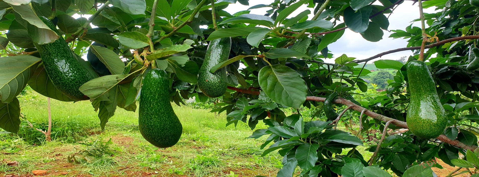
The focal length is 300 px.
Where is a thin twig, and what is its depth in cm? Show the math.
Pixel: (380, 141)
Endpoints: (369, 165), (391, 119)
Size in the image = √((391 - 369)² + (165 - 119)²) = 51 px
Actual size ≈ 13.8 cm
Depth = focal length · actual size / size in the image = 300 · 13.8 / 51 = 81.2 cm
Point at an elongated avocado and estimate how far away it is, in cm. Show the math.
Pixel: (62, 65)
Endpoints: (39, 17), (83, 99)
Size in the image = √((83 - 39)² + (99 - 17)²) = 93 px
Actual size ≈ 19.5 cm
Depth = focal length · actual size / size in the image = 300 · 19.5 / 93 = 62.9 cm
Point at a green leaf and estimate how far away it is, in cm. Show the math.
Pixel: (232, 32)
Endpoints: (208, 37), (264, 28)
Size in the image = √((264 - 208)² + (37 - 28)²) = 57 px
Actual size ≈ 13.0 cm
Depth = focal length · actual size / size in the image = 300 · 13.0 / 57 = 68.4 cm
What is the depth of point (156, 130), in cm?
64.4
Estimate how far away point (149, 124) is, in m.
0.651
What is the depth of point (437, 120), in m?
0.684
